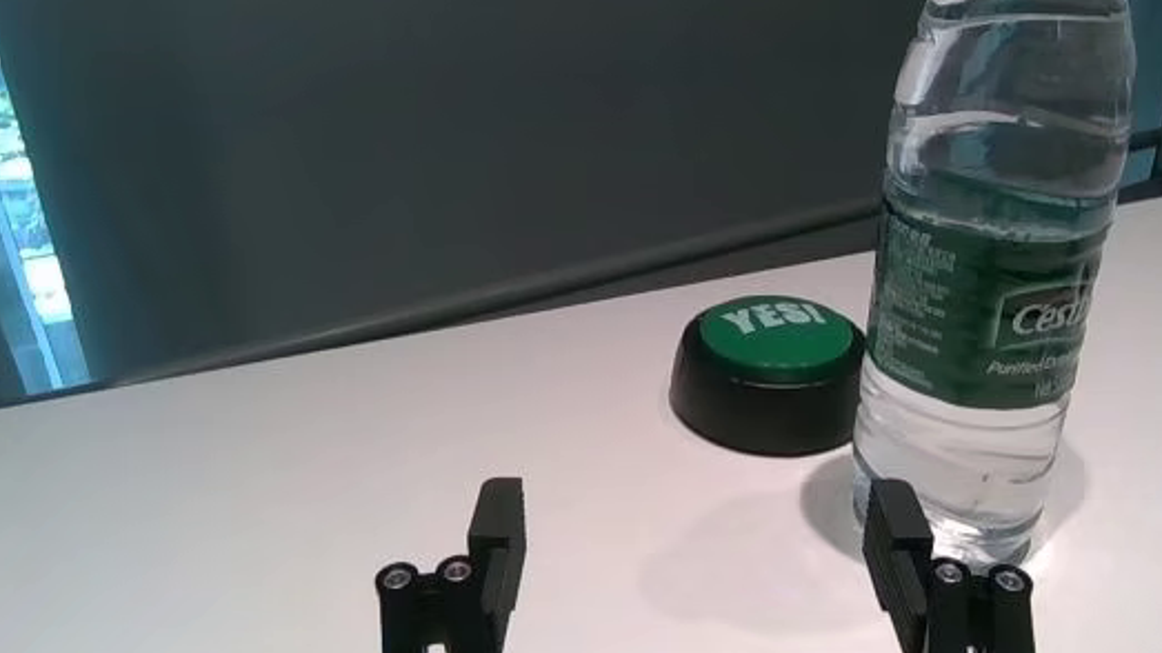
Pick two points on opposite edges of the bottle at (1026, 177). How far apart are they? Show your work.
Physical span: about 5.9 cm
Edges: (888, 159), (1117, 190)
Apparent span = sqrt((1117 - 888)^2 + (190 - 159)^2) = 231 px
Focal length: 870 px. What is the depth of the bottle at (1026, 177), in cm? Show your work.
Distance from the camera = focal length * physical span / apparent span = 870 * 5.9 / 231 = 22.2 cm
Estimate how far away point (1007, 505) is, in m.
0.260
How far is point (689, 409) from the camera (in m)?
0.356
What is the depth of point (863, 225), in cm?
94.8
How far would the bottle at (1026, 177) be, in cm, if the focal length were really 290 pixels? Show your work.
Distance from the camera = focal length * physical span / apparent span = 290 * 5.9 / 231 = 7.4 cm
